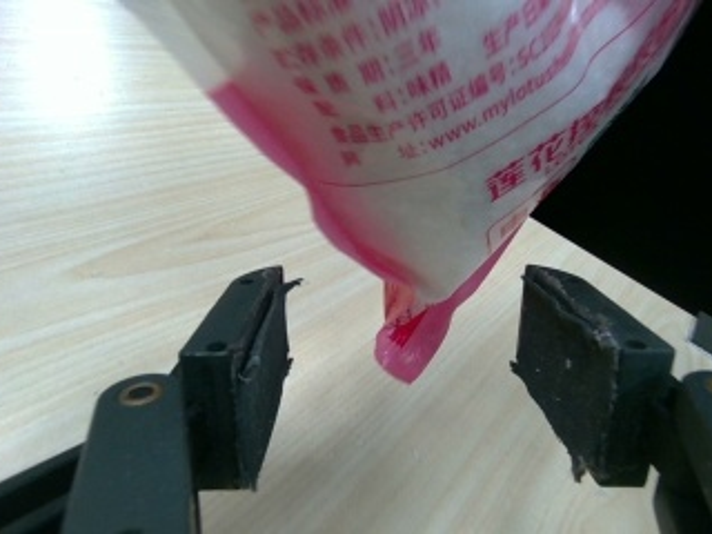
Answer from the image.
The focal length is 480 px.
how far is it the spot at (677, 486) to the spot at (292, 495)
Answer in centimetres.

9.9 cm

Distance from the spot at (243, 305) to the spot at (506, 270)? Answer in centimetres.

21.5 cm

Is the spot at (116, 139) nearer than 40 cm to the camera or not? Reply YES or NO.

YES

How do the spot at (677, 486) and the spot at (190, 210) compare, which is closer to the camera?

the spot at (677, 486)

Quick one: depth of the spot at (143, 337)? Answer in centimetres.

16.1 cm

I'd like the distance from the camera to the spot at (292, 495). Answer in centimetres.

13.5 cm

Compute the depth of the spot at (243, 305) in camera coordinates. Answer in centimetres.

8.5 cm

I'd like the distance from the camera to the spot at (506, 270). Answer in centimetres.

27.3 cm

